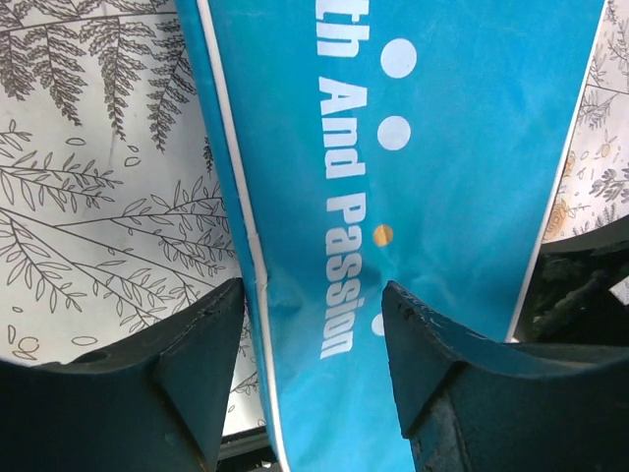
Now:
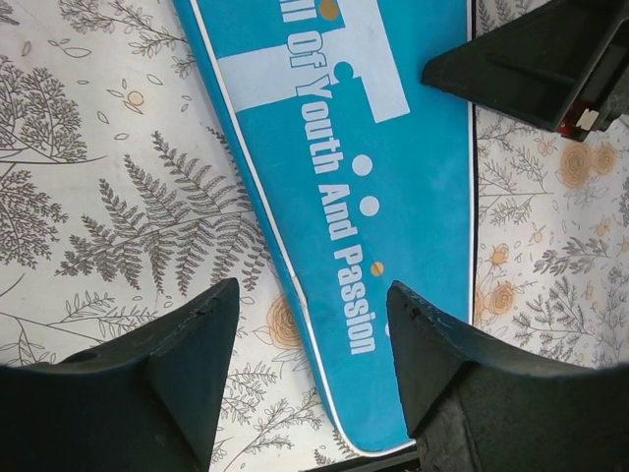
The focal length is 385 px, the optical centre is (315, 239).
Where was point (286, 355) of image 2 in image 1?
hidden
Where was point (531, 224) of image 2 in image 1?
[603, 132]
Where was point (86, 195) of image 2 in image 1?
out of view
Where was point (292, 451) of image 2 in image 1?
hidden
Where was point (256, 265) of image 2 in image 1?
hidden
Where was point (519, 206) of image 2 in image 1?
[599, 106]
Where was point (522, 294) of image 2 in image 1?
[572, 218]
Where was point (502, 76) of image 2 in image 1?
out of view
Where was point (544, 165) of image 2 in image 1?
out of view
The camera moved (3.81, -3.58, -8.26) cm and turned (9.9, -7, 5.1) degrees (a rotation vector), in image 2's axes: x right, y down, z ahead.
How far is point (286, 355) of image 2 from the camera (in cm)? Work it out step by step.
Match in image 1: hidden, so can't triangulate
Estimated depth: about 25.3 cm
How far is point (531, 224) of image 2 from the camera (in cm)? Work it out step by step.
Match in image 1: (603, 132)
Lens distortion: small
Corrected for the turn = (603, 132) rotated by (-9.9, 7, -5.1) degrees = (661, 165)
Shift in x = 661 - 531 = 130 px
Pixels from centre = 661 - 315 = 346 px
Depth = (focal length * move right - pixels from centre * move ahead) / shift = (385 * 3.81 - 346 * (-8.26)) / 130 = (1466.85 - (-2857.96)) / 130 = 4324.81 / 130 = 33.3 cm
